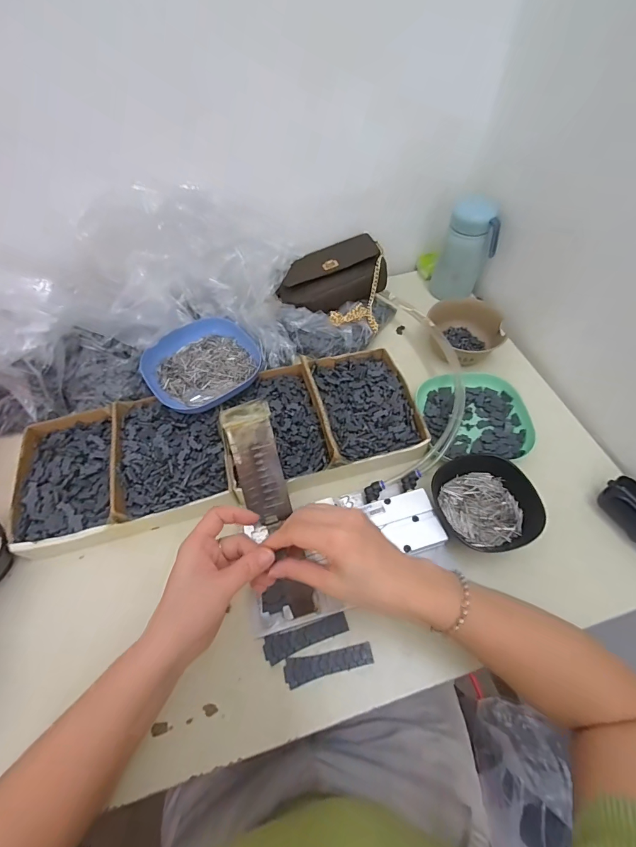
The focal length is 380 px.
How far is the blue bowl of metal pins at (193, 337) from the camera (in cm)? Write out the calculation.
Edges: (153, 395), (250, 335)
Physical span ~ 15.4 cm
Apparent span = sqrt((250 - 153)**2 + (395 - 335)**2) = 114 px
Distance = focal length * physical span / apparent span = 380 * 15.4 / 114 = 51.3 cm
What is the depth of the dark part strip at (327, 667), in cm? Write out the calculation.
Edges: (284, 676), (371, 648)
Physical span ~ 8.9 cm
Apparent span = sqrt((371 - 284)**2 + (676 - 648)**2) = 91 px
Distance = focal length * physical span / apparent span = 380 * 8.9 / 91 = 37.2 cm
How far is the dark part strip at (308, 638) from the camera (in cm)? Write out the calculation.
Edges: (264, 654), (345, 616)
Physical span ~ 9.0 cm
Apparent span = sqrt((345 - 264)**2 + (654 - 616)**2) = 89 px
Distance = focal length * physical span / apparent span = 380 * 9.0 / 89 = 38.4 cm
